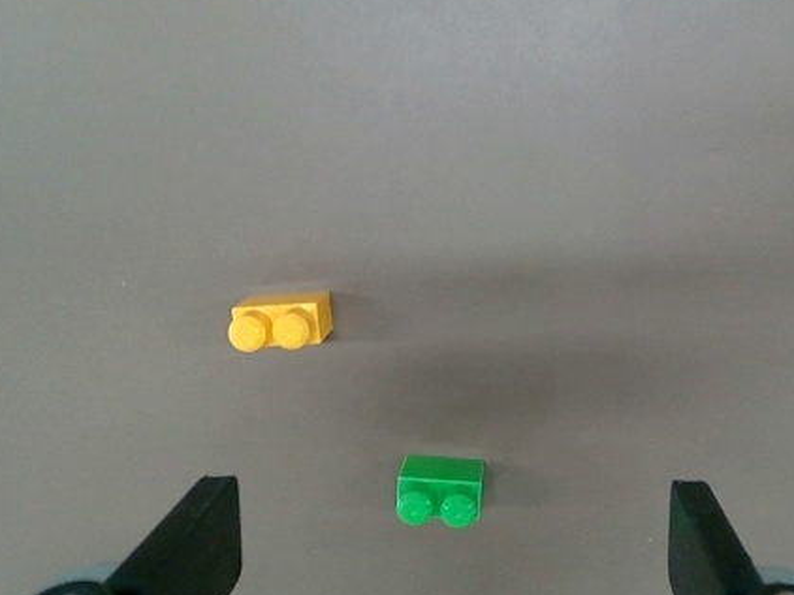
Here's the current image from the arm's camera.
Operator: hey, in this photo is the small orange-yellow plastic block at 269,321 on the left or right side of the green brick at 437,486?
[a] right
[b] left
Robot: [b] left
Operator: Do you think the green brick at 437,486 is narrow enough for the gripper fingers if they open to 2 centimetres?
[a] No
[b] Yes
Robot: [a] No
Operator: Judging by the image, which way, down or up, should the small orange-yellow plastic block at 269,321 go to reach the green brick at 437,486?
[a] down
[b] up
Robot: [a] down
